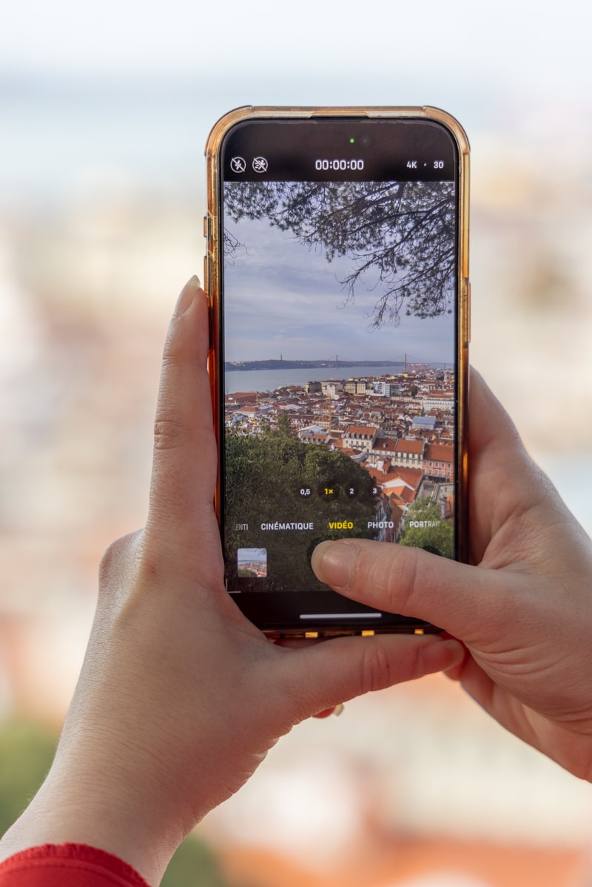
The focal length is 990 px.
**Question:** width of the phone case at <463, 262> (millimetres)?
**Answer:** 82 mm

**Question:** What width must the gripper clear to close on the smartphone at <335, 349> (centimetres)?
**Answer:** 7.3 cm

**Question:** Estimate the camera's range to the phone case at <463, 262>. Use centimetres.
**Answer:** 28.2 cm

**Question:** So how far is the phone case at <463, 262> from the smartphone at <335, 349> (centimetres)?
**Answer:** 4.4 cm

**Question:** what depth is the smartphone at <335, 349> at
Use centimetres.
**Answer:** 28.3 cm

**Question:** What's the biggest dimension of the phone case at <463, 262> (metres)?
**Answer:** 0.140 m

